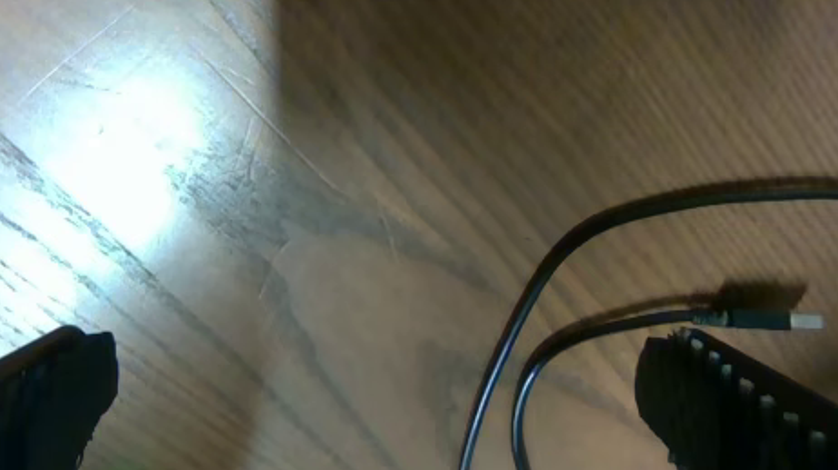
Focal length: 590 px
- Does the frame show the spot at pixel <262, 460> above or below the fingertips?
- below
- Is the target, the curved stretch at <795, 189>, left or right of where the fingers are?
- right
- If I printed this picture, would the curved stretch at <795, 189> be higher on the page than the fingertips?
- yes
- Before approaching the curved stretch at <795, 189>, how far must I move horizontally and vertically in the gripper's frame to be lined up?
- right: 144mm / down: 28mm
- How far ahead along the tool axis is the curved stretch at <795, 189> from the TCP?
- about 106mm
